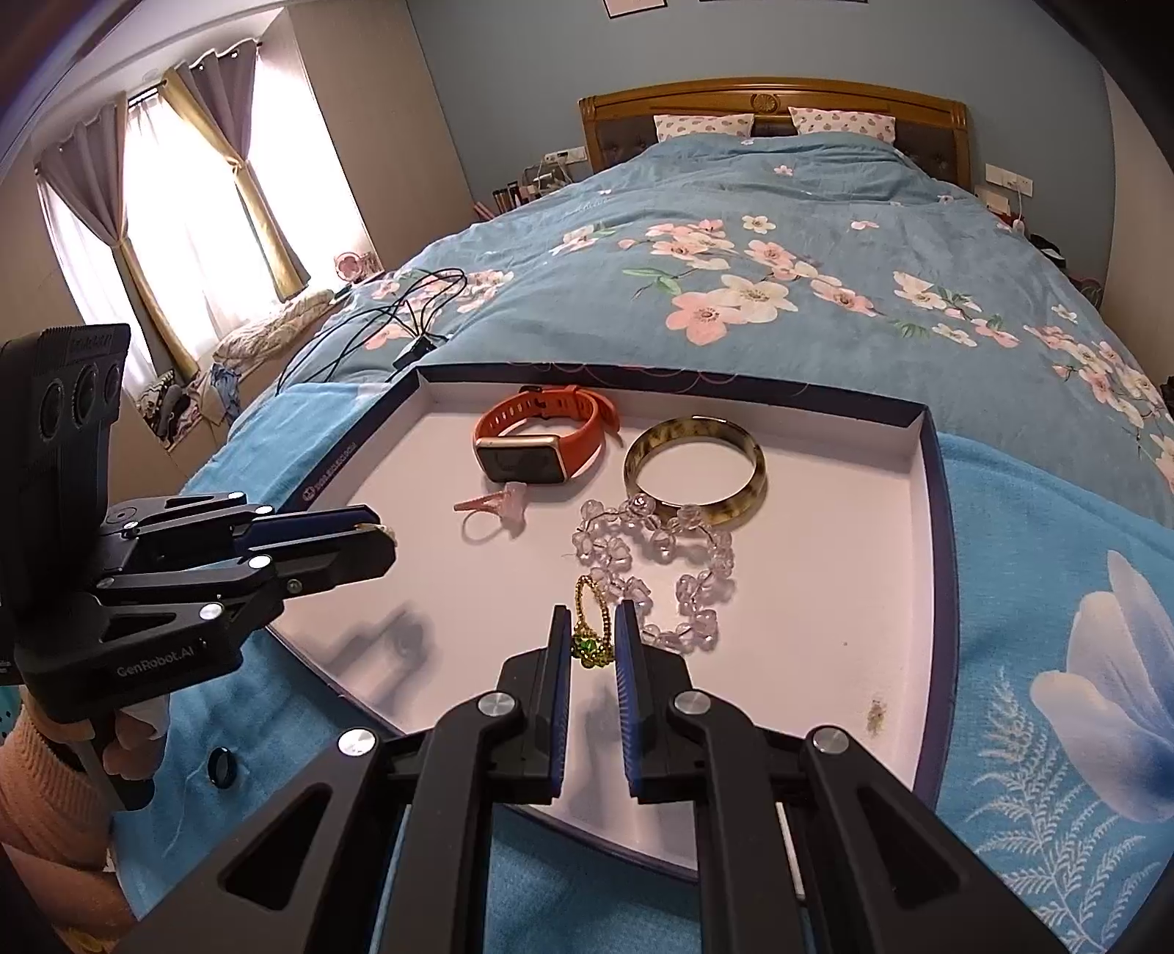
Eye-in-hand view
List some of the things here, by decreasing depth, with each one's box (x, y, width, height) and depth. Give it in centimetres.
brown bangle: [624, 415, 143, 111]; 20.8 cm
orange smartwatch: [474, 385, 145, 99]; 20.1 cm
clear bead bracelet: [571, 493, 163, 162]; 18.2 cm

